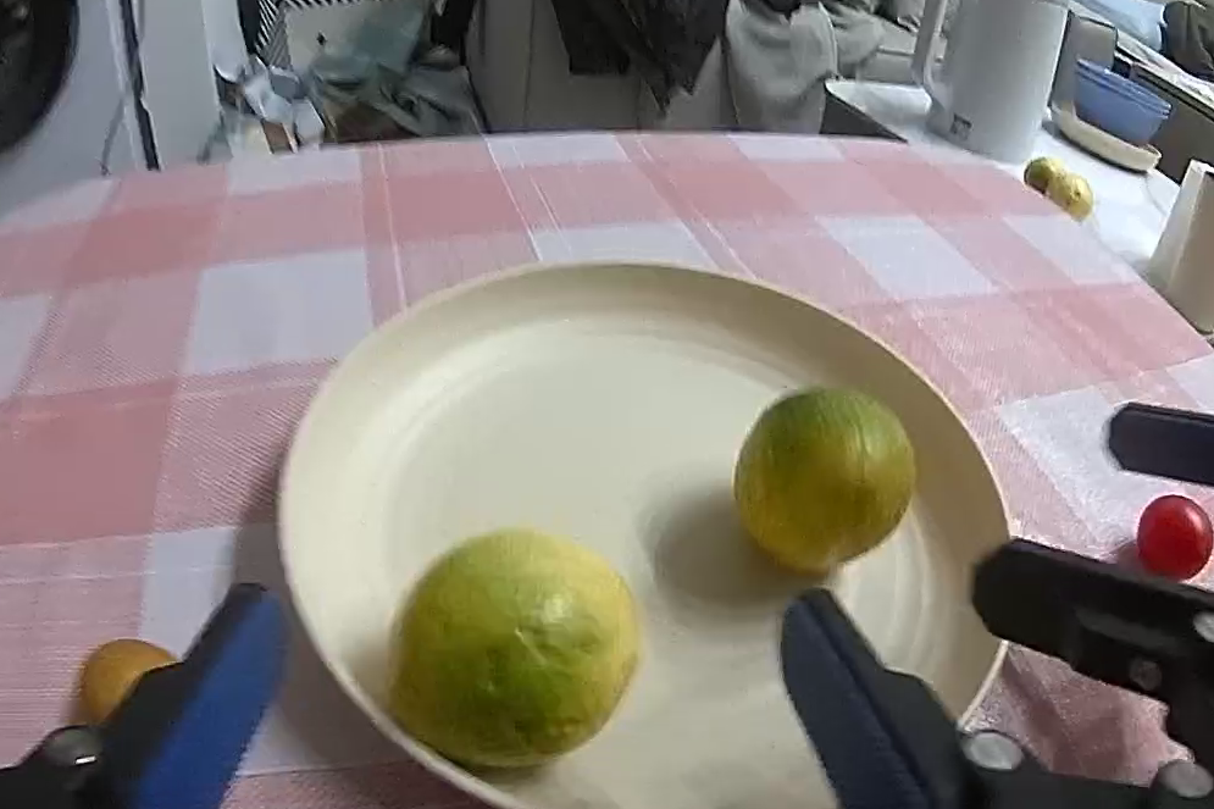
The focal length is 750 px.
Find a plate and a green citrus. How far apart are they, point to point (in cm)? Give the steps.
Plate: pixel (589, 405), depth ≈ 23.2 cm
Green citrus: pixel (515, 653), depth ≈ 12.3 cm
Offset across the image ≈ 4.5 cm
Depth offset = 23.2 − 12.3 = 10.9 cm
Distance = √(offset across the image² + depth offset²) = √(4.5² + 10.9²) = 11.8 cm
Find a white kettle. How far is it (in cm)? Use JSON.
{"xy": [1003, 26], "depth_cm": 63.3}
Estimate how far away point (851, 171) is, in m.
0.410
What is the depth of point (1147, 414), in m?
0.146
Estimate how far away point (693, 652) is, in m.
0.170
